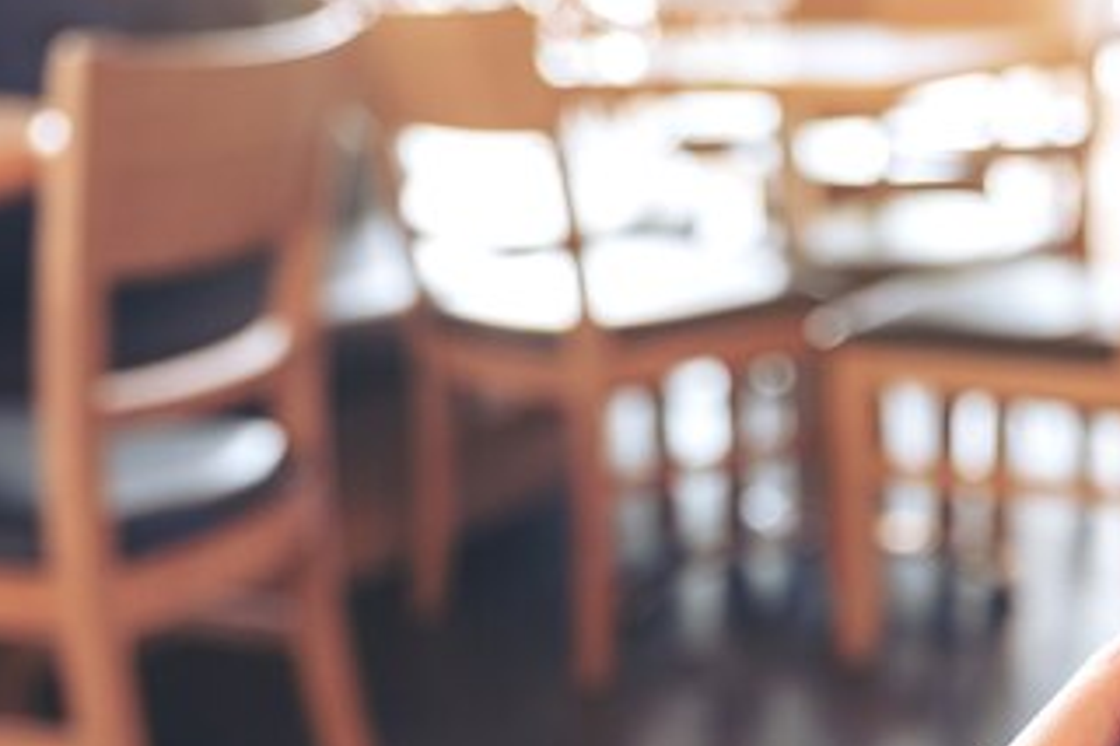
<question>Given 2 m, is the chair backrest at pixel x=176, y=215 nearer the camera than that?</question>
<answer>No</answer>
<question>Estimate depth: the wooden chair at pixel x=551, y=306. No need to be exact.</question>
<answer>3.8 m</answer>
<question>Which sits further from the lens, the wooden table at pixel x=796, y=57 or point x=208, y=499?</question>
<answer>The wooden table at pixel x=796, y=57</answer>
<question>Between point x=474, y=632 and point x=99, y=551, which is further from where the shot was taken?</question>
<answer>Point x=474, y=632</answer>
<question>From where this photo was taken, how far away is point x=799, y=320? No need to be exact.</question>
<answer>3.9 m</answer>
